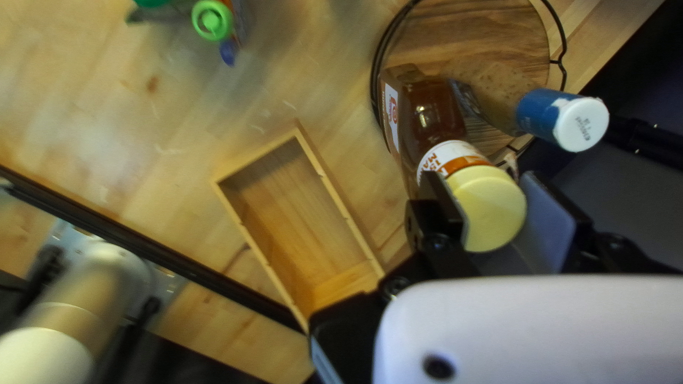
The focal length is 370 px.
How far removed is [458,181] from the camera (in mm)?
153

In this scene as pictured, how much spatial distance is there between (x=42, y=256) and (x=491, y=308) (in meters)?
0.600

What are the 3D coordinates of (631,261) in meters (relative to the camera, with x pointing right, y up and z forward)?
(0.083, -0.021, 0.105)

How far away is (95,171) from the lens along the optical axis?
0.485m

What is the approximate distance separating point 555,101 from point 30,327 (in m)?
0.571

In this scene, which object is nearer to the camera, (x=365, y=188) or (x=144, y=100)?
(x=144, y=100)

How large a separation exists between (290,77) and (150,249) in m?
0.306

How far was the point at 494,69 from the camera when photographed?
35.8cm

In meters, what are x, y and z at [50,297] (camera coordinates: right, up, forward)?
(-0.358, -0.140, 0.471)

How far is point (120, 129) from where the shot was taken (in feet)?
1.535

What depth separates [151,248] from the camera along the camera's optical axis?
0.521 metres

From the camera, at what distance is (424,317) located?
0.268 feet

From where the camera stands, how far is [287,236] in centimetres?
54.5

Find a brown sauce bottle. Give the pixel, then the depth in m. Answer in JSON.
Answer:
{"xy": [423, 114], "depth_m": 0.204}

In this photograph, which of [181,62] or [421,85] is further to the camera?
[181,62]

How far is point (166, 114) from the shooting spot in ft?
1.534

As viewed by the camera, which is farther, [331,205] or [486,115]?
[331,205]

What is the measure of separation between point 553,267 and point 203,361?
64.0 cm
